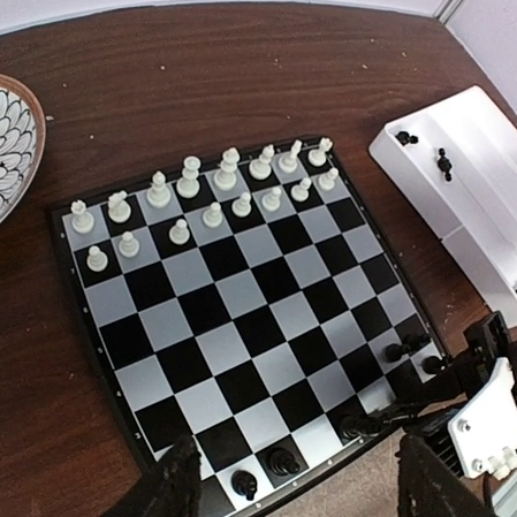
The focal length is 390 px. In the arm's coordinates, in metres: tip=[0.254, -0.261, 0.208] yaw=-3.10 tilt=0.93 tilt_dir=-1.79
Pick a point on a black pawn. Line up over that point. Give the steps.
Black pawn: pixel (244, 484)
Where the gripper would land: (215, 442)
Offset right in the picture ≈ 0.021 m
Offset up in the picture ≈ -0.029 m
Picture right, in the arm's axes = (cos(yaw), sin(yaw)) = (cos(-3.10), sin(-3.10)) = (-0.999, -0.042)
Picture up, in the arm's axes = (-sin(yaw), cos(yaw)) = (0.042, -0.999)
Move = offset right × picture right + offset up × picture up = 0.021 × (-0.999, -0.042) + (-0.029) × (0.042, -0.999) = (-0.022, 0.028) m
Target = tip + move = (0.254, -0.261) + (-0.022, 0.028) = (0.232, -0.233) m
Length of the move = √((-0.022)² + 0.028²) = 0.036 m
Lined up before moving (within 0.02 m)? 0.036 ≥ 0.02, so no
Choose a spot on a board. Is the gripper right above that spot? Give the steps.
Board: pixel (238, 337)
Where the gripper would land: (215, 442)
Offset right in the picture ≈ 0.013 m
Offset up in the picture ≈ 0.079 m
Picture right, in the arm's axes = (cos(yaw), sin(yaw)) = (cos(-3.10), sin(-3.10)) = (-0.999, -0.042)
Picture up, in the arm's axes = (-sin(yaw), cos(yaw)) = (0.042, -0.999)
Move = offset right × picture right + offset up × picture up = 0.013 × (-0.999, -0.042) + 0.079 × (0.042, -0.999) = (-0.010, -0.079) m
Target = tip + move = (0.254, -0.261) + (-0.010, -0.079) = (0.244, -0.340) m
Length of the move = √((-0.010)² + (-0.079)²) = 0.080 m
Lined up (within 0.02 m)? 0.080 ≥ 0.02, so no
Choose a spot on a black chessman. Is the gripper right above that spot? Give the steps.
Black chessman: pixel (443, 164)
Where the gripper would land: (215, 442)
Offset right in the picture ≈ 0.248 m
Offset up in the picture ≈ 0.311 m
Picture right, in the arm's axes = (cos(yaw), sin(yaw)) = (cos(-3.10), sin(-3.10)) = (-0.999, -0.042)
Picture up, in the arm's axes = (-sin(yaw), cos(yaw)) = (0.042, -0.999)
Move = offset right × picture right + offset up × picture up = 0.248 × (-0.999, -0.042) + 0.311 × (0.042, -0.999) = (-0.235, -0.321) m
Target = tip + move = (0.254, -0.261) + (-0.235, -0.321) = (0.019, -0.582) m
Length of the move = √((-0.235)² + (-0.321)²) = 0.398 m
Lined up (within 0.02 m)? 0.398 ≥ 0.02, so no
